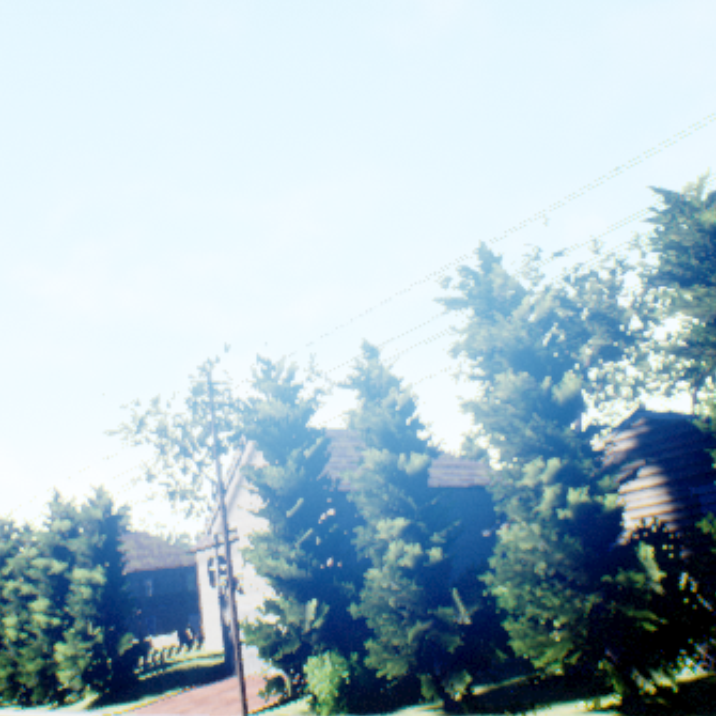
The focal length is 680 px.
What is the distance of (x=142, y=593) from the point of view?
72.4m

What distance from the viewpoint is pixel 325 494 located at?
28.4 metres

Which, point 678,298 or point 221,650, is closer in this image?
point 678,298

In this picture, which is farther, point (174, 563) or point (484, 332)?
point (174, 563)

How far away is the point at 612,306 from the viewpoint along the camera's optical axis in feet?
140

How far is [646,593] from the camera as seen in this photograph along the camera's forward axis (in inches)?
681

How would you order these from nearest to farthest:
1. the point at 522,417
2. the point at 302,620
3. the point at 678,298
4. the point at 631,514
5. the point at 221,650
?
the point at 678,298
the point at 522,417
the point at 631,514
the point at 302,620
the point at 221,650

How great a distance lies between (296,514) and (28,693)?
2898 centimetres

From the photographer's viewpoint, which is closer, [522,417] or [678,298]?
[678,298]

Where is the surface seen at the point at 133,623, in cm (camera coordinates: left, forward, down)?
(2279, 7089, 2576)

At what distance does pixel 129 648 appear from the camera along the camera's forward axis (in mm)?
38208

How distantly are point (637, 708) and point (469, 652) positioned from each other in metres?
4.90

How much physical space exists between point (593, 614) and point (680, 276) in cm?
839

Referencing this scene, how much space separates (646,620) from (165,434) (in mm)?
48791

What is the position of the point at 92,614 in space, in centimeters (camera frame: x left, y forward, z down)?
(1440, 3778, 1345)

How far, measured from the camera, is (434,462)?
41189 millimetres

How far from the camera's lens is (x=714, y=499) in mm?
20584

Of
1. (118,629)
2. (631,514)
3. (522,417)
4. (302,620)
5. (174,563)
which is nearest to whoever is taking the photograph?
(522,417)

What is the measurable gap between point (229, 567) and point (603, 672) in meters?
12.8

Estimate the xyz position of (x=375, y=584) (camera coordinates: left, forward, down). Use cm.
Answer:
(-28, 2211, 653)

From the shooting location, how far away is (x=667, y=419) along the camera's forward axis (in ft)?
70.3

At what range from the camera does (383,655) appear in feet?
72.2

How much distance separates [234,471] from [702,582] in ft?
76.4
